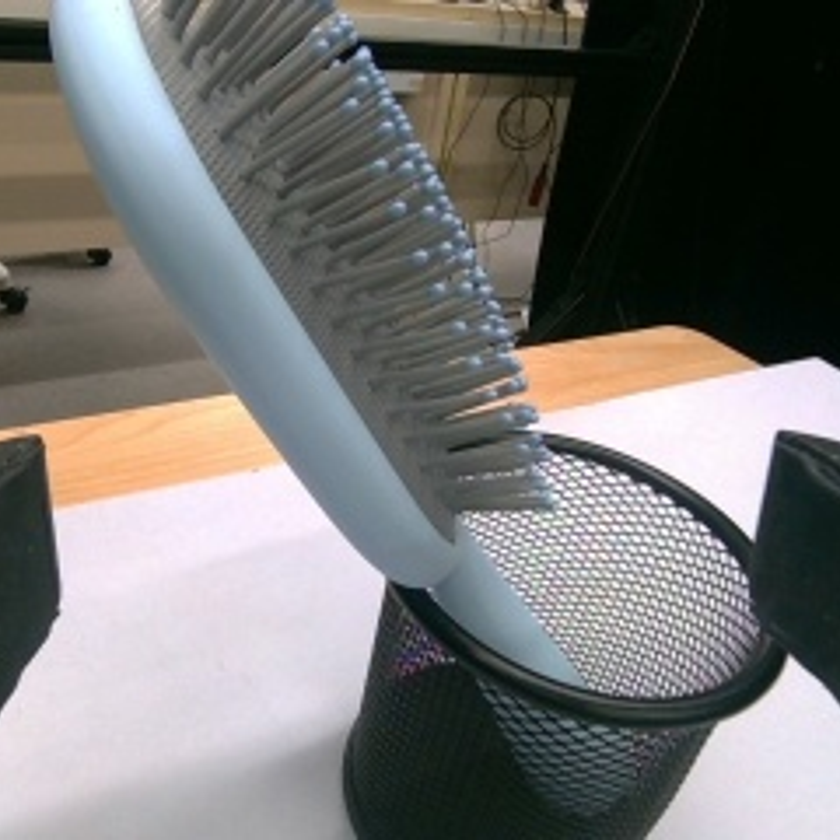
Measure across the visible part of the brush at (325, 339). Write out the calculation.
Physical size: about 4.0 cm
Edge pixels: (236, 388), (475, 257)
Size in pixels = sqrt((475 - 236)^2 + (388 - 257)^2) = 273 px
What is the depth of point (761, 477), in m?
0.377
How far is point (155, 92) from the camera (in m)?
0.090
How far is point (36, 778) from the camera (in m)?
0.213
